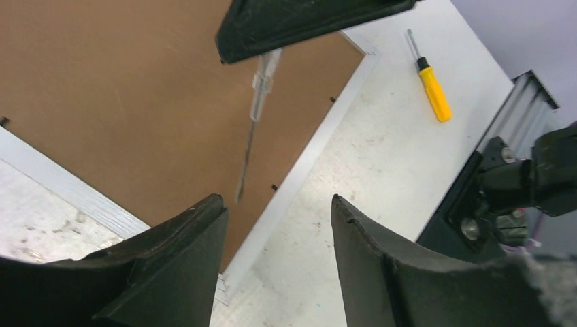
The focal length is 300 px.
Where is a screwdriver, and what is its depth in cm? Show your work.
Pixel: (433, 88)
Endpoints: (408, 29), (446, 121)
Span in the image = √((446 - 408)² + (121 - 29)²) = 100 px
Real span ≈ 15.5 cm
Depth = focal length × real span / span in the image = 300 × 15.5 / 100 = 46.5 cm
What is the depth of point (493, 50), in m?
0.57
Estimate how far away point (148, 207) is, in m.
0.24
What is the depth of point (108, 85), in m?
0.25
